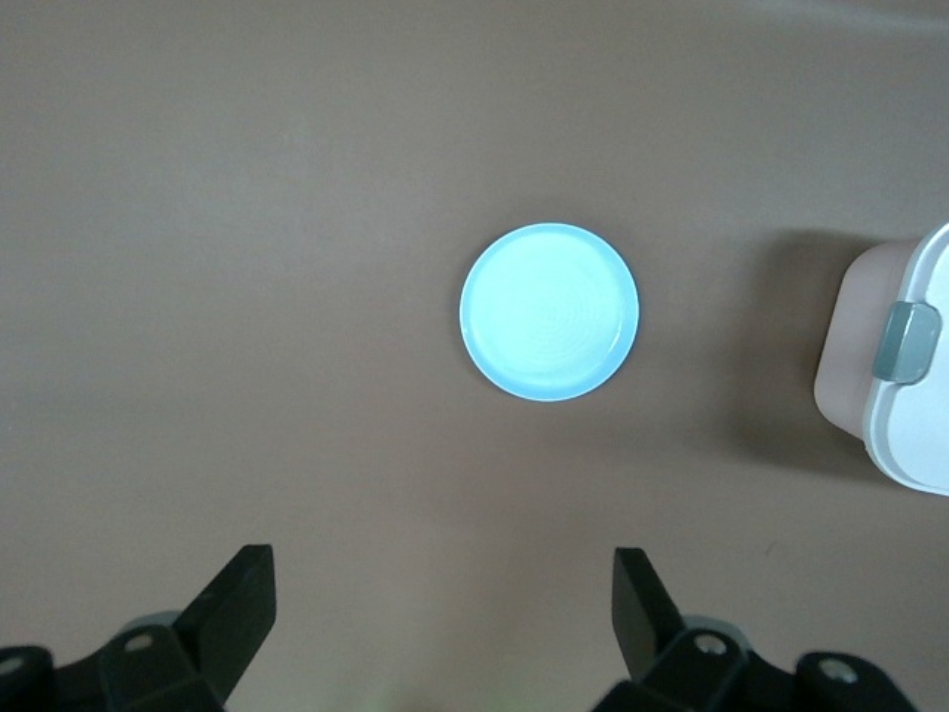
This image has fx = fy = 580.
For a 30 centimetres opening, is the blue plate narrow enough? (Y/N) Y
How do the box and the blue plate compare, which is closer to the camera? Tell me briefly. Should be the box.
